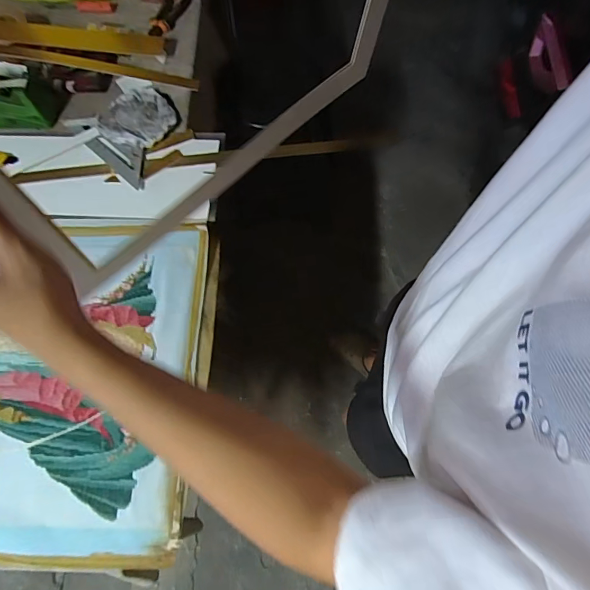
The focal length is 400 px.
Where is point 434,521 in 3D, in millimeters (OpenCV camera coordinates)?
(71, 116, 208)

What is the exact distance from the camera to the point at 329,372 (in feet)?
5.032

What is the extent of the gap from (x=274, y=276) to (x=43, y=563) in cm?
108.0

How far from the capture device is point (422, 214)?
1597 mm

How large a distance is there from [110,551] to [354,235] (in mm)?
1249

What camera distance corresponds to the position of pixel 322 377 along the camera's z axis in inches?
60.14

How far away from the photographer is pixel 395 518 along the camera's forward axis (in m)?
0.226

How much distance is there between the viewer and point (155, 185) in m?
0.807

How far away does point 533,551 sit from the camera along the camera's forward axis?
0.169 metres

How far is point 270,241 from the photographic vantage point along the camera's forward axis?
1.538 metres

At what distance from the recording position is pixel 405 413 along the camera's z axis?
0.455 m

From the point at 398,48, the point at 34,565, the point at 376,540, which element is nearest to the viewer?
the point at 376,540

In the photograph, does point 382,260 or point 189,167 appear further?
point 382,260

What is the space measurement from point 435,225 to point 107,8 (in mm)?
1265

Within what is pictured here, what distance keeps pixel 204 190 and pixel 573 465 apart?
490 millimetres

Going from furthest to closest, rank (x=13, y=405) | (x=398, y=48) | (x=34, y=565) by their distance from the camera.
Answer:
1. (x=398, y=48)
2. (x=13, y=405)
3. (x=34, y=565)

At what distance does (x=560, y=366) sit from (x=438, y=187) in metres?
1.507

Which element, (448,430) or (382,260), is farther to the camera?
(382,260)

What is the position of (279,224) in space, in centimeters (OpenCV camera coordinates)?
(-5.7, -27.0, 154.1)

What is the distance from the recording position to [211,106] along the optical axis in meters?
1.100

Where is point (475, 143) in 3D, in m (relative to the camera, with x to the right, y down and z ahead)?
(0.693, -0.582, 1.510)

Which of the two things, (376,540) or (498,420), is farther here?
(498,420)

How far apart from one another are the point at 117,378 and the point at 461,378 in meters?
0.264
